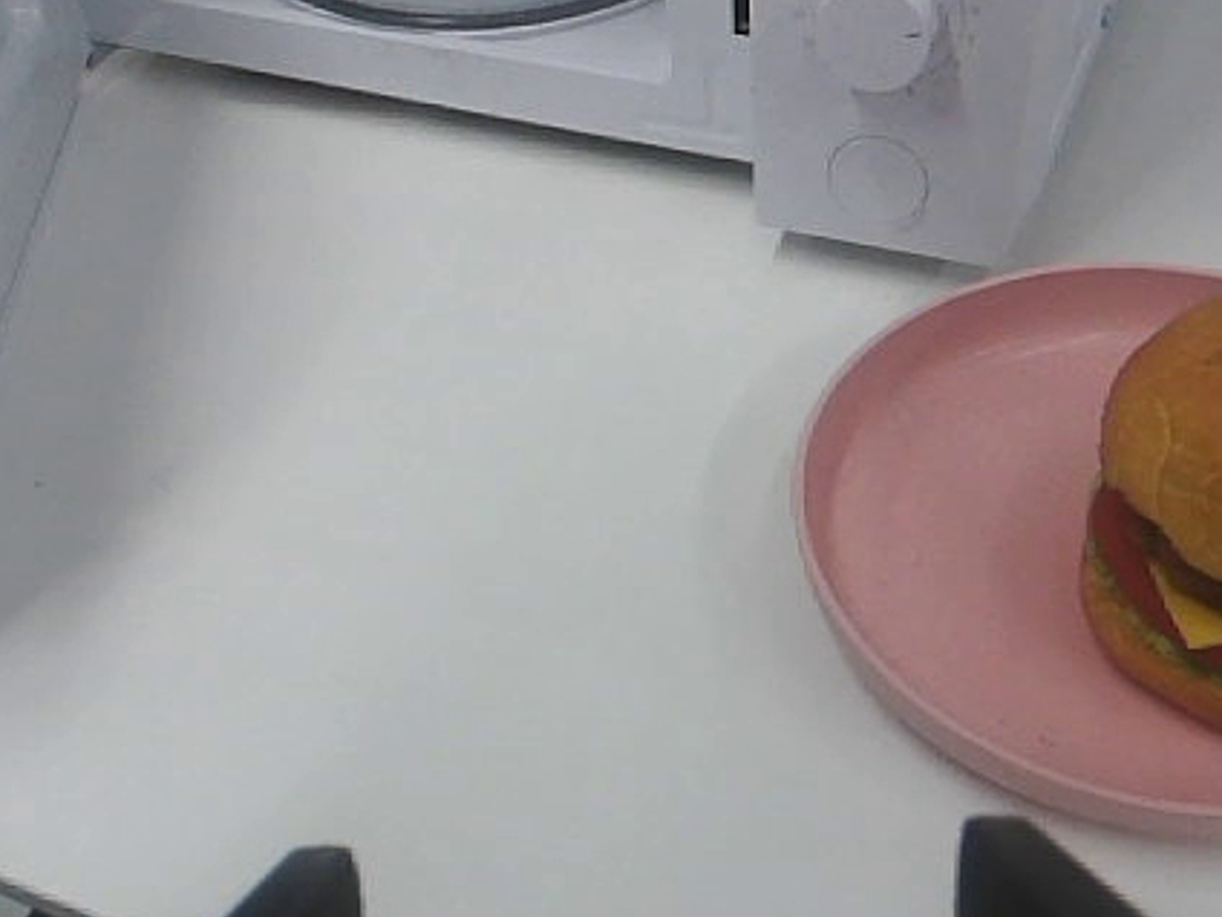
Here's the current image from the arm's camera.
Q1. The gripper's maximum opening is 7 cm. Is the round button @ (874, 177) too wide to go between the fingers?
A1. No

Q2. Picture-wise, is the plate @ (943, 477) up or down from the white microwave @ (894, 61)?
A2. down

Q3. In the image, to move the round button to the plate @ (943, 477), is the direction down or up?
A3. down

